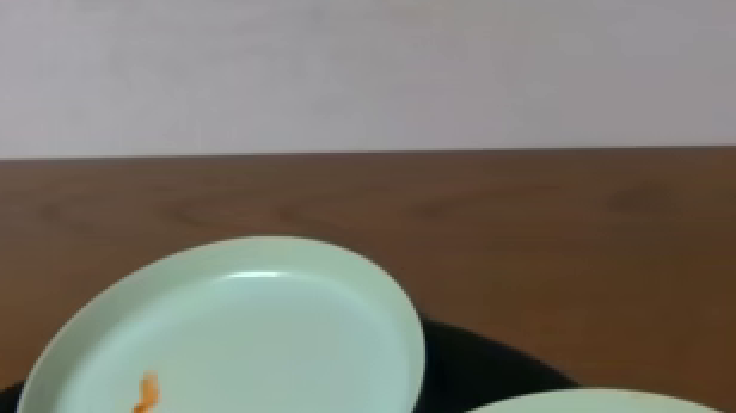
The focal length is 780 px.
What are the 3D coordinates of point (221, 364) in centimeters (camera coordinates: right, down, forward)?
(-7.2, 7.8, 38.3)

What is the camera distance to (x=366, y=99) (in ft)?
2.053

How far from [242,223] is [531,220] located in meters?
0.204

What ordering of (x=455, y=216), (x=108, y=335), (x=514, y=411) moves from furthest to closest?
(x=455, y=216)
(x=108, y=335)
(x=514, y=411)

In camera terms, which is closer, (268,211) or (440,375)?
(440,375)

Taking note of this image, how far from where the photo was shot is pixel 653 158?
57.1 centimetres

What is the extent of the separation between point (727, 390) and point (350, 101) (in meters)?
0.376

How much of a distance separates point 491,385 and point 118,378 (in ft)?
0.595

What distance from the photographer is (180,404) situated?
0.364 meters

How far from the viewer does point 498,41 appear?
58.4cm

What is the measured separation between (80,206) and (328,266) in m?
0.298

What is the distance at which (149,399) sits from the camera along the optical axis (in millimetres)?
368

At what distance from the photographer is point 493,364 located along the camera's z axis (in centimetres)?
35.7

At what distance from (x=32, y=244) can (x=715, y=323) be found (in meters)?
0.463

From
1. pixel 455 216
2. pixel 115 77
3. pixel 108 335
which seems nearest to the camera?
pixel 108 335

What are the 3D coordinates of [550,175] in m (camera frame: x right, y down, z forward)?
(0.135, -0.022, 0.567)

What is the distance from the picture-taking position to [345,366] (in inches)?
14.44

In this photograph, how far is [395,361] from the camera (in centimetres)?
35.5

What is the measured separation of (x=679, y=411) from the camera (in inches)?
11.49

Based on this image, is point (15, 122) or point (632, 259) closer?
point (632, 259)

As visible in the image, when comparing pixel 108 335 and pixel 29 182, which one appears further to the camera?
pixel 29 182

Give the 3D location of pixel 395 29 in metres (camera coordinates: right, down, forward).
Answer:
(0.022, -0.133, 0.595)

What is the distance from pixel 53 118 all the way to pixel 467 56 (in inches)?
14.60
